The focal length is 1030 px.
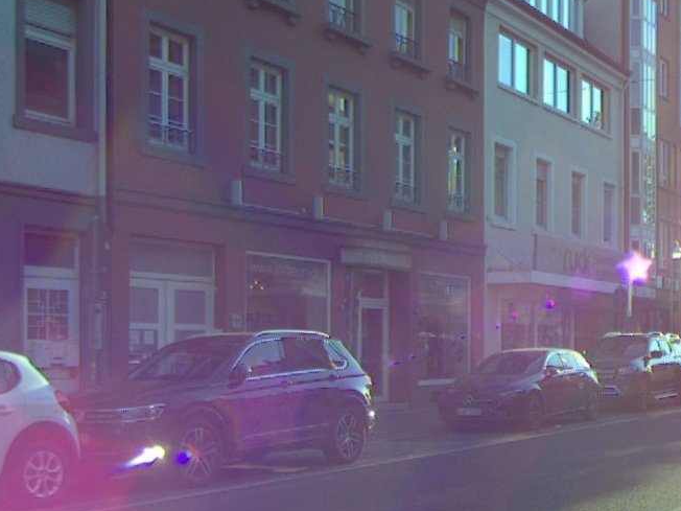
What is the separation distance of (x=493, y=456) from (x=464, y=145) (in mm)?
13851

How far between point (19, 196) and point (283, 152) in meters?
5.98

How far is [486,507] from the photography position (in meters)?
8.73

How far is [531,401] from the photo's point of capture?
59.9ft

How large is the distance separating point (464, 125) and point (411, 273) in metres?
4.33

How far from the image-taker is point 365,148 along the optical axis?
2188cm

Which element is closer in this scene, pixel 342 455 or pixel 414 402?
pixel 342 455

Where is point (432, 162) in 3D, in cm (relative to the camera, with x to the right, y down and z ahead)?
(219, -206, 2408)

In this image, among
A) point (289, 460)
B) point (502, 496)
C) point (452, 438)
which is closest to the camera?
point (502, 496)

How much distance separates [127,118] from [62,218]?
2.06 m

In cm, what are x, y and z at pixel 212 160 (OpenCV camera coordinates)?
(-214, -155, 1815)

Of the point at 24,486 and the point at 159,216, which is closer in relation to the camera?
the point at 24,486

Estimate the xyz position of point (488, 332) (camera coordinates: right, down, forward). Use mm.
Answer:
(3817, 1886, 25993)

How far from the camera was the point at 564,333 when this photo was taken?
1167 inches

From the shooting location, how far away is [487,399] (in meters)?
17.9

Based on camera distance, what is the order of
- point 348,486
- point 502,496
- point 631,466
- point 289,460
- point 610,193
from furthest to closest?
point 610,193, point 289,460, point 631,466, point 348,486, point 502,496

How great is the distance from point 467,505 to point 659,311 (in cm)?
2998

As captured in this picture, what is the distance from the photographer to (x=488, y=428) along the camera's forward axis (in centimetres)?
1697

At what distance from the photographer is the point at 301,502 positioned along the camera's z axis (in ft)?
30.0

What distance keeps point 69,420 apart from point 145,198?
7031 millimetres

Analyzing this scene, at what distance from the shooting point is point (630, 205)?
35769 mm

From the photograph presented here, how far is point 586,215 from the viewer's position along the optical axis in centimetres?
3137

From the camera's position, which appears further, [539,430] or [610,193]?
[610,193]
